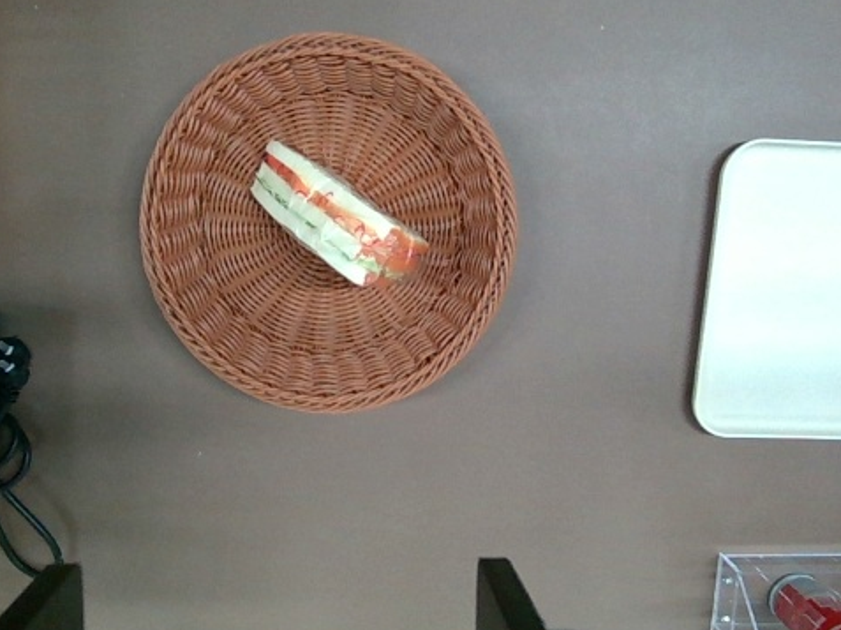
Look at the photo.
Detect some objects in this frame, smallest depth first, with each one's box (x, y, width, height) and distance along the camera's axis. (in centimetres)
- wrapped sandwich: [252, 141, 176, 145], 47.5 cm
- brown wicker basket: [141, 34, 376, 379], 58.1 cm

